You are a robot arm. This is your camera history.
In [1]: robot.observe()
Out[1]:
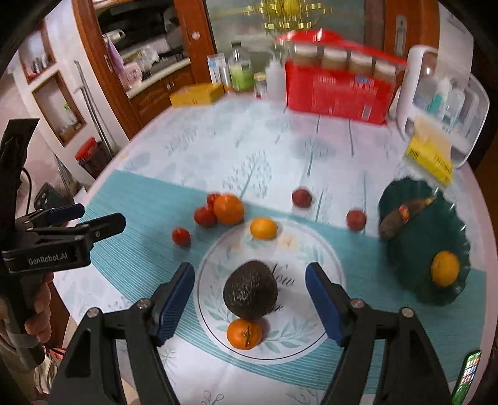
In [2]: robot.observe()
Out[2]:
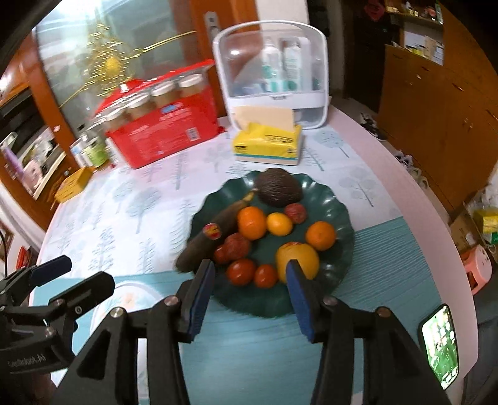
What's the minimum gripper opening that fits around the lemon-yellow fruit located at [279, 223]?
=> around 3.6 cm
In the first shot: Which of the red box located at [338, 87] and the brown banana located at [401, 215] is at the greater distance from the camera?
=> the red box
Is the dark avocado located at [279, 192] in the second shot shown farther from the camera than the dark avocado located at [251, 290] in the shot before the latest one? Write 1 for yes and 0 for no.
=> 1
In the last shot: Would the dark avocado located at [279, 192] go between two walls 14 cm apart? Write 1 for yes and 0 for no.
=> 1
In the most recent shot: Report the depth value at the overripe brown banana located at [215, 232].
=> around 25.5 cm
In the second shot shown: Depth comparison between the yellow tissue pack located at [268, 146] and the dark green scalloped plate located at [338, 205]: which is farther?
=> the yellow tissue pack
